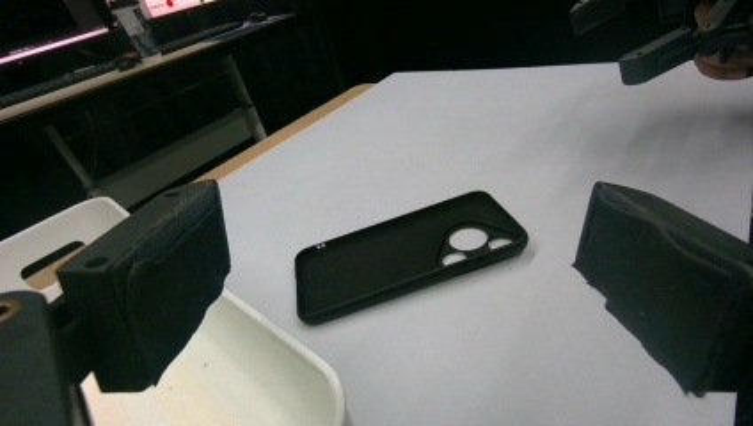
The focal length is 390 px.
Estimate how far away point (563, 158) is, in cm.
35.5
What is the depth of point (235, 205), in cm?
43.4
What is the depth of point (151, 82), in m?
1.080
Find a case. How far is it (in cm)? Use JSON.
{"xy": [411, 254], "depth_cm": 29.2}
